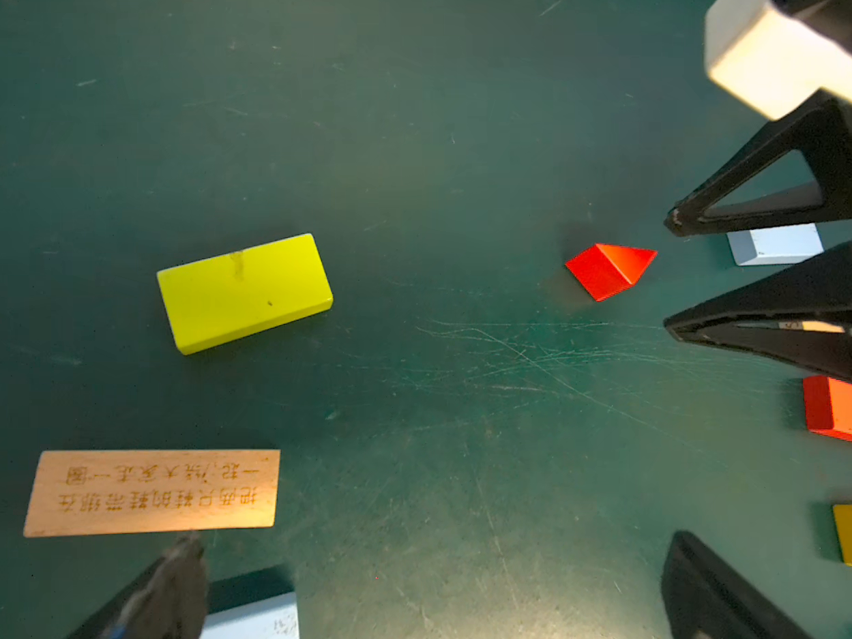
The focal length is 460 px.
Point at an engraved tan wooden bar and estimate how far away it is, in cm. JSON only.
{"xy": [155, 491], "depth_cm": 15.9}
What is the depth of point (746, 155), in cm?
18.3
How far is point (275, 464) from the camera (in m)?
0.173
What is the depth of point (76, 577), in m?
0.150
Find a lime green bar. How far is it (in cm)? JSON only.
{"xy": [247, 293], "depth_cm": 18.2}
